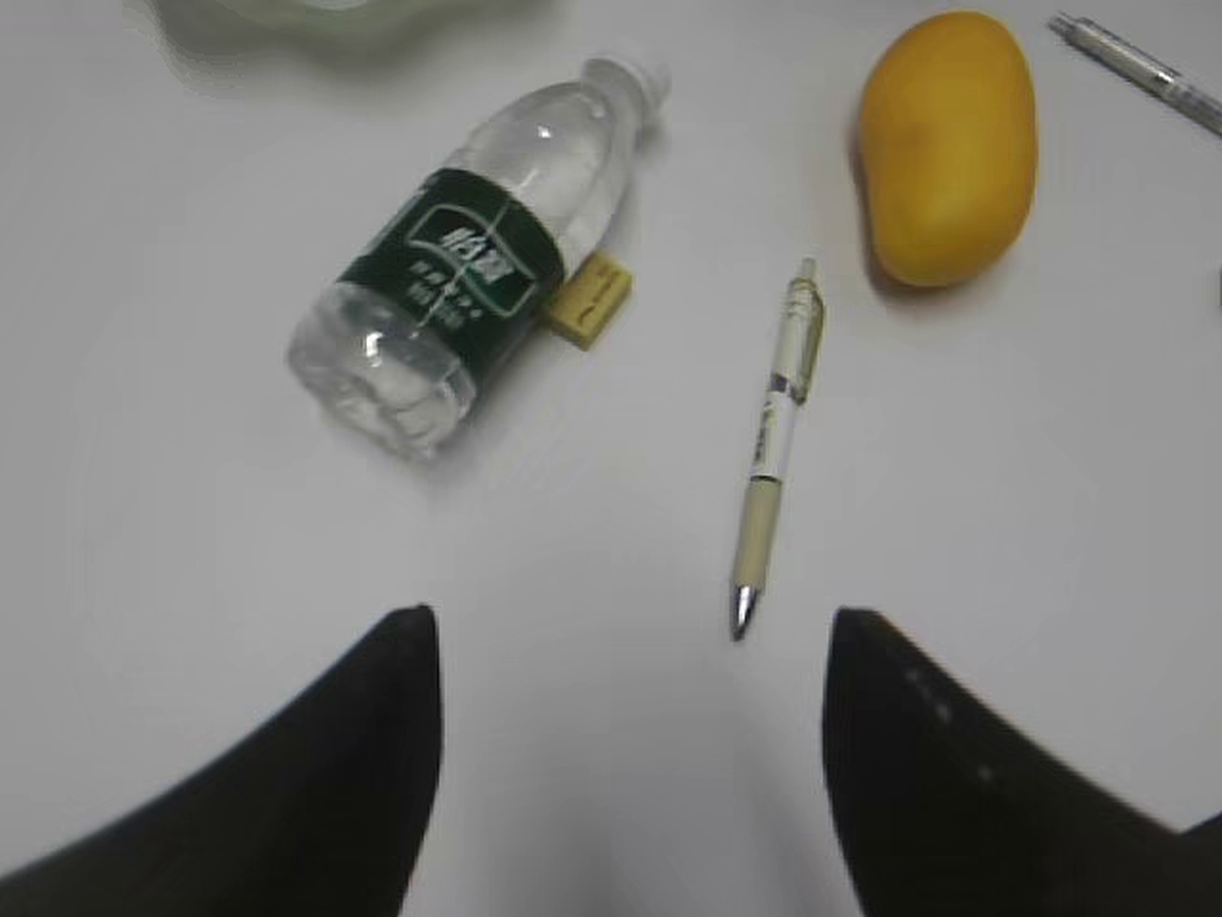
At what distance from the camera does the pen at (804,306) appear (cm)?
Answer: 35.0 cm
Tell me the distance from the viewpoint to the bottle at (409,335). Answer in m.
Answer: 0.283 m
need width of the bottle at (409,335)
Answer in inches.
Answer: 2.1 in
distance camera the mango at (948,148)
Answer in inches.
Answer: 13.2 in
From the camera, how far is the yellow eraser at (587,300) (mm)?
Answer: 340 mm
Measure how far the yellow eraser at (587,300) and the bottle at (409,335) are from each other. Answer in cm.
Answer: 7.9 cm
